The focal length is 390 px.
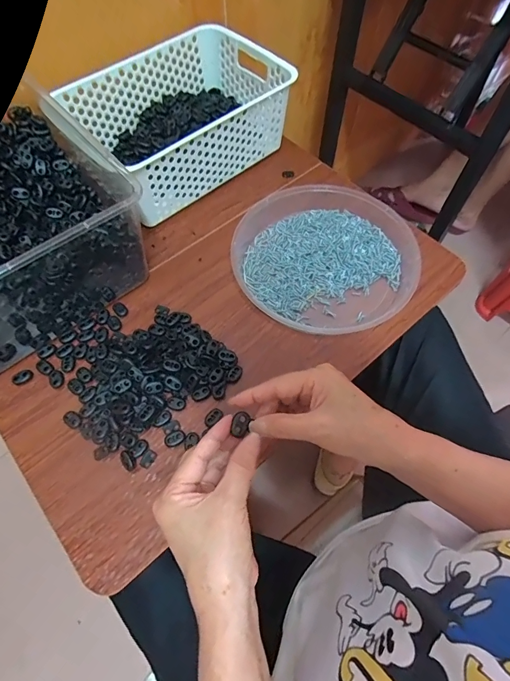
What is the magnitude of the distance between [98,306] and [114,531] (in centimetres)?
26.5

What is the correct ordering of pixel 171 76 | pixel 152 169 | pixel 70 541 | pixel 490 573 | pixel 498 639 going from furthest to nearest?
pixel 171 76 > pixel 152 169 > pixel 70 541 > pixel 490 573 > pixel 498 639

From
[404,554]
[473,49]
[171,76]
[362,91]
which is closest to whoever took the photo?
[404,554]

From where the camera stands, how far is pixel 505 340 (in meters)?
1.099

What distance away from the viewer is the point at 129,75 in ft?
1.891

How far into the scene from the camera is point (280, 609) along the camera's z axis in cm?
43.1

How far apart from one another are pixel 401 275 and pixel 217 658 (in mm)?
448

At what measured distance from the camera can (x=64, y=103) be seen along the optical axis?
1.781 ft

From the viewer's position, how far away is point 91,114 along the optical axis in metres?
0.575

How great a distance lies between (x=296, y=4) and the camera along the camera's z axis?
745 mm

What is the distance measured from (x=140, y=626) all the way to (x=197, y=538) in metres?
0.241

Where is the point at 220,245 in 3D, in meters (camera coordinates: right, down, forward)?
(-0.049, -0.133, 0.540)

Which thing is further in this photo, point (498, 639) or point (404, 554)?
point (404, 554)

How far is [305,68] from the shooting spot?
88.3 cm

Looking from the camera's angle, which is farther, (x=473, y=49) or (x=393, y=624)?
(x=473, y=49)

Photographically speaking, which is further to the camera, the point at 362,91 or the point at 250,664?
the point at 362,91

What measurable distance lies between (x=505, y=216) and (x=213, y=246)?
1.427m

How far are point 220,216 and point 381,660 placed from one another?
0.530 meters

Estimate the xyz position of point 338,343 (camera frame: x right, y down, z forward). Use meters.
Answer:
(0.104, 0.004, 0.477)

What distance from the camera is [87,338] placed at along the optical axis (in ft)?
1.558

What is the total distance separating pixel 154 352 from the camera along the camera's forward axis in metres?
0.452

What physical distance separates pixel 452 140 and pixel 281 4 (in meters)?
0.415

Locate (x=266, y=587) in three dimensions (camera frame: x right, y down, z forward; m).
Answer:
(0.013, 0.284, 0.446)
